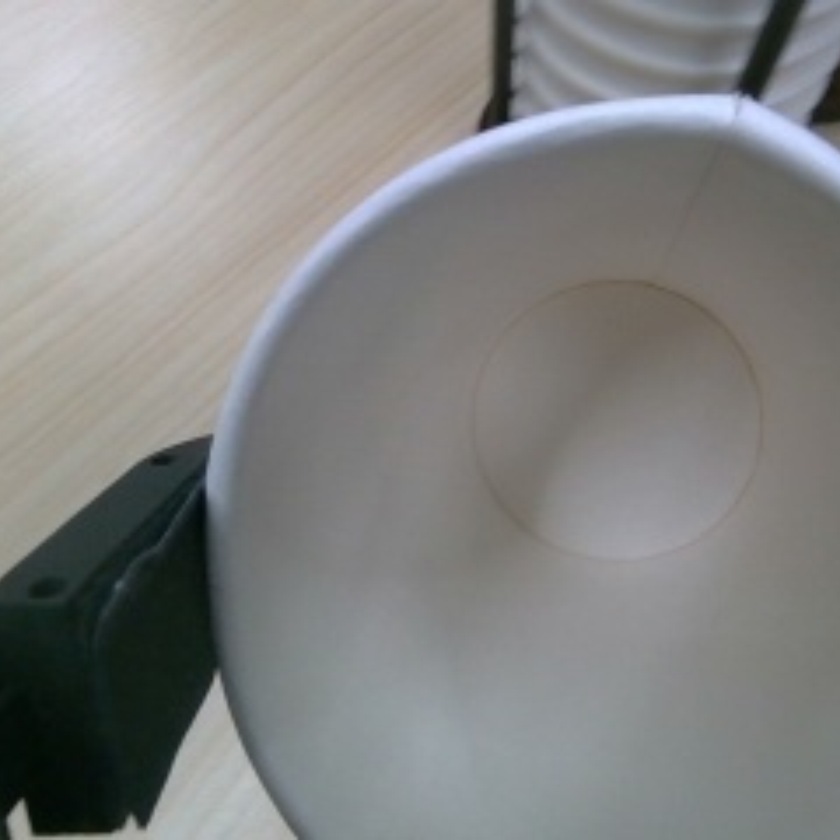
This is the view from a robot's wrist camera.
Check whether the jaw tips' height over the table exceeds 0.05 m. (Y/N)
Y
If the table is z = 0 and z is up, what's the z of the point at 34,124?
Approx. 0.000 m
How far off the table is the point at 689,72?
Approx. 0.077 m
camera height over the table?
Approx. 0.192 m
